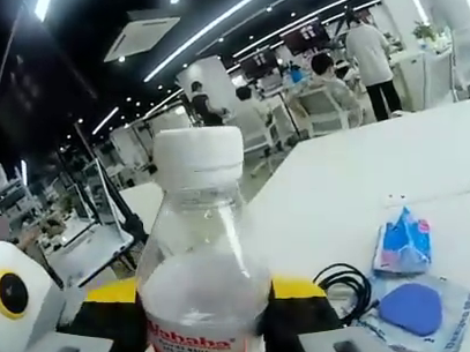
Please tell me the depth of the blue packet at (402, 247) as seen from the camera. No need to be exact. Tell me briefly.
Estimated at 266 mm.
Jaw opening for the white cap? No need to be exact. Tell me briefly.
Close to 19 mm.
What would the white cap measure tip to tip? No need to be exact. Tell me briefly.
Somewhere around 30 mm.
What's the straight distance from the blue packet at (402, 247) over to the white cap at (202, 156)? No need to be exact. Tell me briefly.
roughly 375 mm
